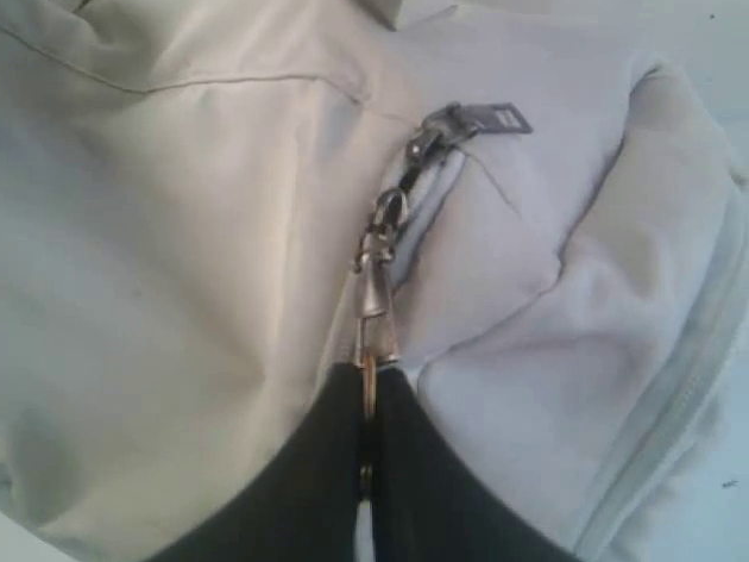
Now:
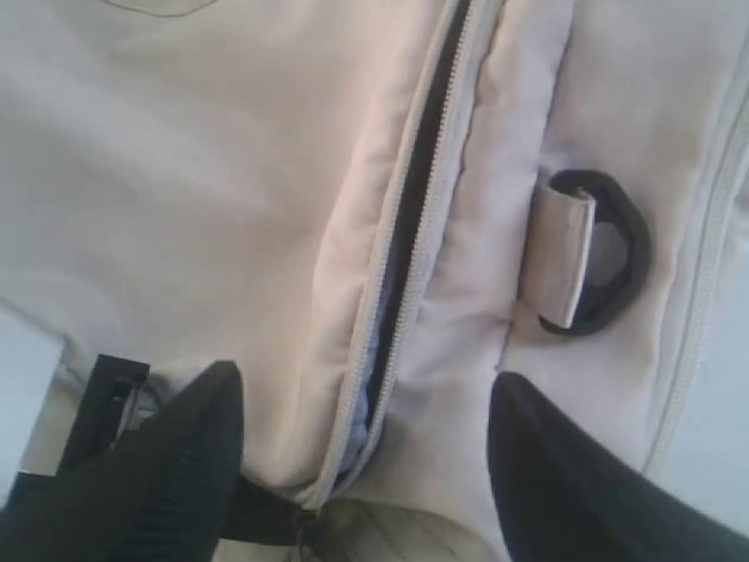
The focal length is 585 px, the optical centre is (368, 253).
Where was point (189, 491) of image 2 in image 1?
on the gripper
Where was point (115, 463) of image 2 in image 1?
on the gripper
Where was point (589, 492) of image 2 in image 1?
on the gripper
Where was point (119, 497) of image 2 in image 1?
on the gripper
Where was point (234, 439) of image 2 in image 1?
on the gripper
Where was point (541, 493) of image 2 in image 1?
on the gripper
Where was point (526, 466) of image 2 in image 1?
on the gripper
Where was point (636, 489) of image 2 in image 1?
on the gripper
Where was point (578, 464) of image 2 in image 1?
on the gripper
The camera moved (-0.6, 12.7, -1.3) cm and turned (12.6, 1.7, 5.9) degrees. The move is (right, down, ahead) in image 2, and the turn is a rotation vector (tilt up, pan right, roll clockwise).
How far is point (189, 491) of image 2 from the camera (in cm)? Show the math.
Match in image 1: it moves with the camera, so can't triangulate
Estimated depth ~ 8.8 cm
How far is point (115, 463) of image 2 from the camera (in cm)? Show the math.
Match in image 1: it moves with the camera, so can't triangulate
Estimated depth ~ 8.0 cm
